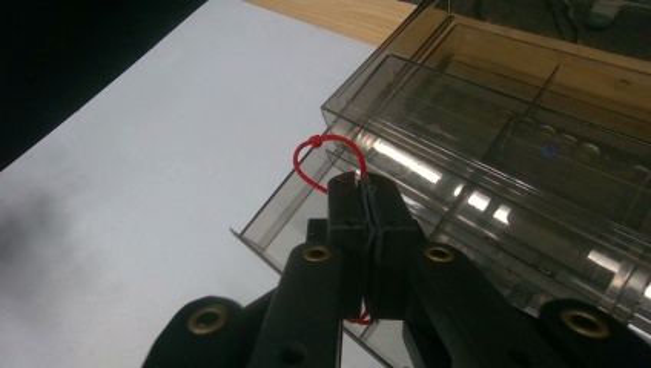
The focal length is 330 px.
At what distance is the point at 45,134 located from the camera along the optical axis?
0.459 meters

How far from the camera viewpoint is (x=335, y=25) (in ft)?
1.276

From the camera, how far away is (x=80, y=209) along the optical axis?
33.3 centimetres

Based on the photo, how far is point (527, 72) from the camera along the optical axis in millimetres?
224

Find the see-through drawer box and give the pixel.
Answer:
(493, 170)

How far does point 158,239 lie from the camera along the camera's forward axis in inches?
11.47

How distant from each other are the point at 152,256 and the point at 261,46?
0.256 metres

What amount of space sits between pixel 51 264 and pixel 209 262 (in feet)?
0.550

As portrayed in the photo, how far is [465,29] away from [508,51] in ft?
0.106

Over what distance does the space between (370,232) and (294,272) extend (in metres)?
0.023

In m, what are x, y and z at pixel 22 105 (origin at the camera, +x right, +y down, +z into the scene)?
(-0.403, -0.106, 0.442)

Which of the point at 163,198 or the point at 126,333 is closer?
the point at 126,333

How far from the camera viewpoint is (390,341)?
208 mm

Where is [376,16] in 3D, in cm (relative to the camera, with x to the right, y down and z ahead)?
(6.1, -19.6, 38.4)

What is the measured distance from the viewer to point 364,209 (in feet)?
0.294

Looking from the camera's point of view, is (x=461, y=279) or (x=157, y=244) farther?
(x=157, y=244)

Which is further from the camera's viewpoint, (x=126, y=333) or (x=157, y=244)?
(x=157, y=244)

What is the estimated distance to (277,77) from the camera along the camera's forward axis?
1.162ft
